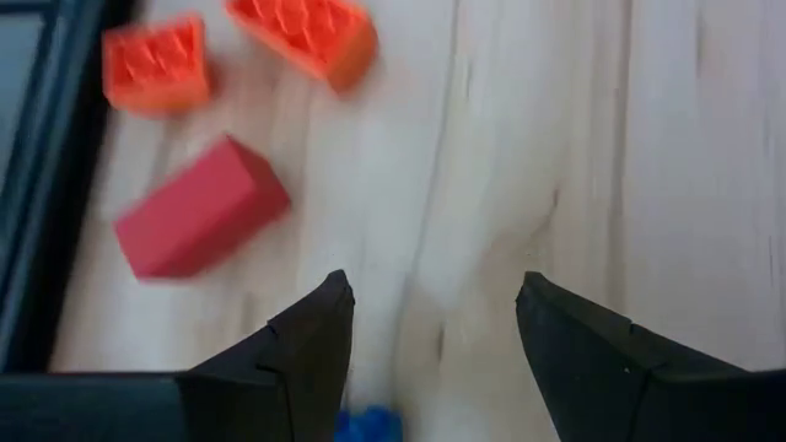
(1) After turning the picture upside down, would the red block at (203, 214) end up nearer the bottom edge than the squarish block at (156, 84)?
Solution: No.
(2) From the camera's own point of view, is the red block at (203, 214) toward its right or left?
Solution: Left.
